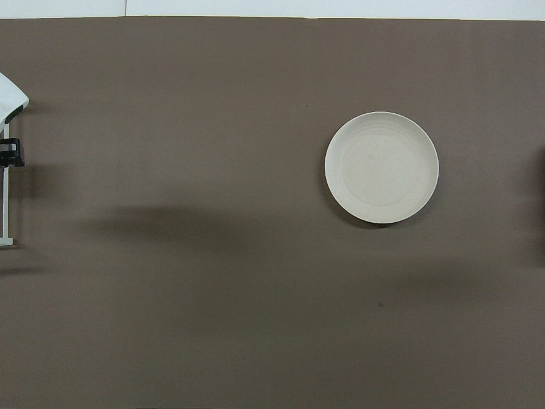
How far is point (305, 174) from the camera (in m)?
0.860
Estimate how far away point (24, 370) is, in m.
0.813
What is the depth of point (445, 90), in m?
0.883
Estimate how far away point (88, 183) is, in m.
0.856
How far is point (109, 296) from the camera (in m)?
0.831
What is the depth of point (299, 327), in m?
0.833
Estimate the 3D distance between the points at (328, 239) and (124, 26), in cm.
61.8
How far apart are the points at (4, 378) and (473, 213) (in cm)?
97.0
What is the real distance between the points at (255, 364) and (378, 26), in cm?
73.0
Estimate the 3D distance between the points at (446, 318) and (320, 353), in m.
0.256
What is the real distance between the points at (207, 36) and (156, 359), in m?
0.662
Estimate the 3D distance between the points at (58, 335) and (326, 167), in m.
0.614
